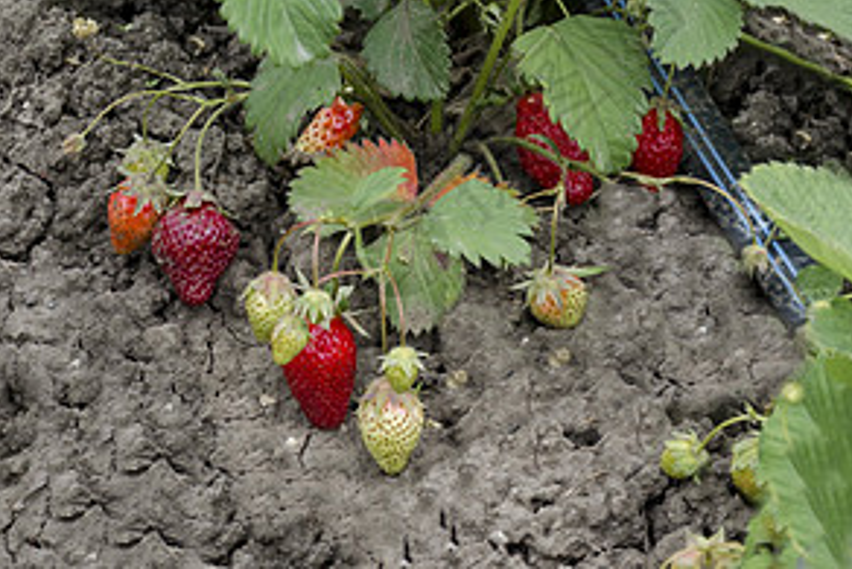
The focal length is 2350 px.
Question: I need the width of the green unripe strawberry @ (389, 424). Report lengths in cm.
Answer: around 1.9 cm

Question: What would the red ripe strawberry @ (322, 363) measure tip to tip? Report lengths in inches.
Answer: around 1.7 in

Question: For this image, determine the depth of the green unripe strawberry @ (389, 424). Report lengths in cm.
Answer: around 71.9 cm

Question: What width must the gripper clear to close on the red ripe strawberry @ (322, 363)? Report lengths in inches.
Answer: around 0.9 in

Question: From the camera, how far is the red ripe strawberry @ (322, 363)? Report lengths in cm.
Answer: around 72.5 cm

